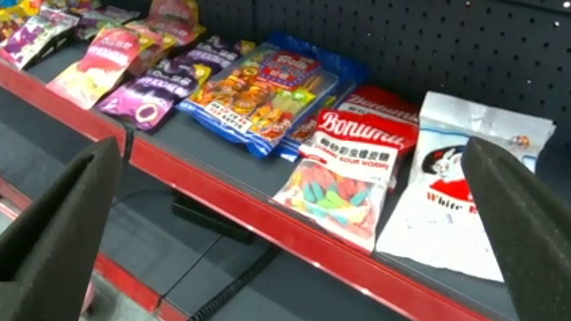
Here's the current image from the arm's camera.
The estimated depth of the spot at pixel <224, 113> from the camera is 605 mm.
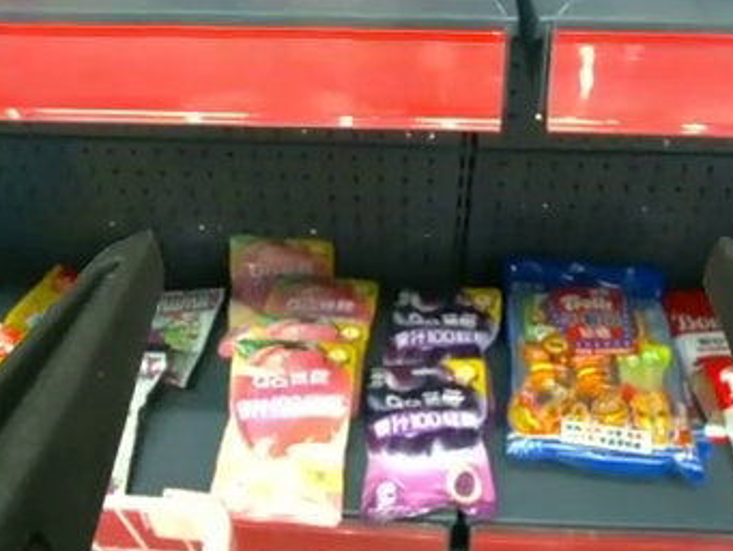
The estimated depth of the spot at pixel <501, 547> from the camera is 558 mm.
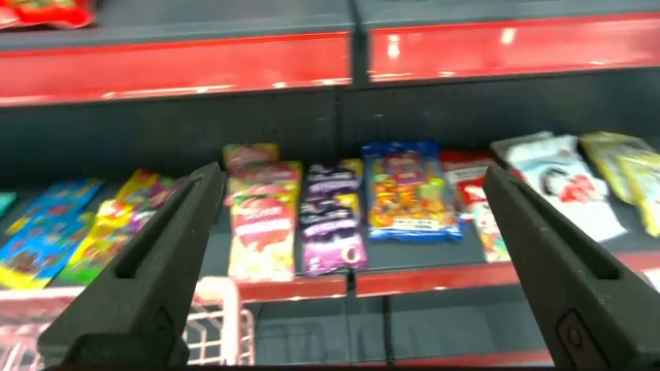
The estimated depth of the spot at pixel <228, 248> from the camera is 618 mm.
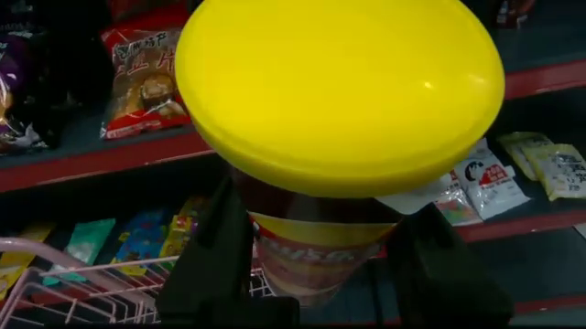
The estimated depth of the spot at pixel <530, 202> from the camera is 763 mm.
